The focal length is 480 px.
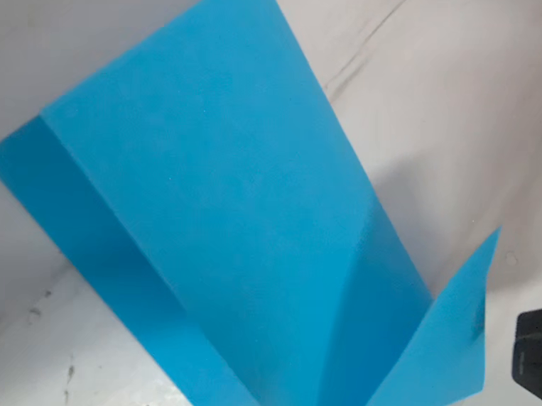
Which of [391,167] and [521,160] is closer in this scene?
[391,167]

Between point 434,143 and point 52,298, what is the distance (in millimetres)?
156

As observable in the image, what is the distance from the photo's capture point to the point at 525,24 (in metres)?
0.234

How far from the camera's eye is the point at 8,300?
12.5 centimetres

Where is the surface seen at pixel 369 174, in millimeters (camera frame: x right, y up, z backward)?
(38, 11, -185)

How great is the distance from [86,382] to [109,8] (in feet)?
0.323

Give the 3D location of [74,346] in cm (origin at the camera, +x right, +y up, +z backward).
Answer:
(-5.5, -3.7, -13.4)

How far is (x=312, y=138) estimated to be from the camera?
0.526 ft

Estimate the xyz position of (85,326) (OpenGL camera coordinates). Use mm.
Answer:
(-52, -33, -135)

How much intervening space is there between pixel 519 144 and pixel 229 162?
172 mm

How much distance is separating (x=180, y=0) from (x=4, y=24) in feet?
0.158

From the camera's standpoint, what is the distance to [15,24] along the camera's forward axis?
0.396ft

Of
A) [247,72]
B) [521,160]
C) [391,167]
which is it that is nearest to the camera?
[247,72]

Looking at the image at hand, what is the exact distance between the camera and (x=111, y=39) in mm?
133

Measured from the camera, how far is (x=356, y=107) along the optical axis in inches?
7.08

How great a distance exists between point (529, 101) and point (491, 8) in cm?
5.0

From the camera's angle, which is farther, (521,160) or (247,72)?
(521,160)

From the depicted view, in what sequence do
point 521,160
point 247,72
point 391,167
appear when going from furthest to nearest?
1. point 521,160
2. point 391,167
3. point 247,72

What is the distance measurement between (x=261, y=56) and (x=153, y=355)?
91mm

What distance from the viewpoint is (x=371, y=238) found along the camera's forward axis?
0.595 ft

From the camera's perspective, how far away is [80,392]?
13.6cm

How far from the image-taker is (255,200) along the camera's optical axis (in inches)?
5.45
